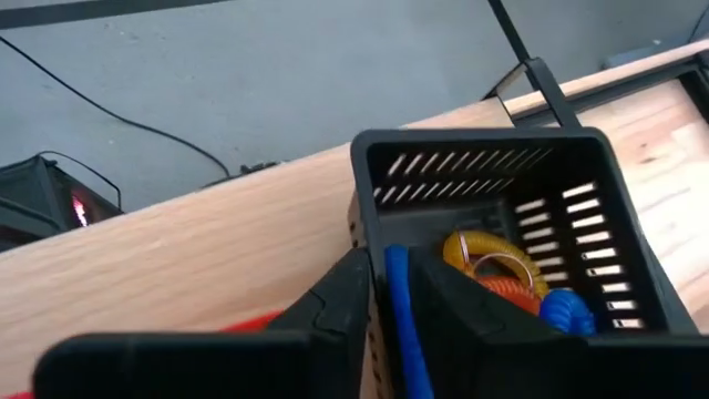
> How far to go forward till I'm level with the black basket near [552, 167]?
Roughly 7.2 centimetres.
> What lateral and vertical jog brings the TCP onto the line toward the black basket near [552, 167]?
Shift 8.4 centimetres right and 1.2 centimetres up.
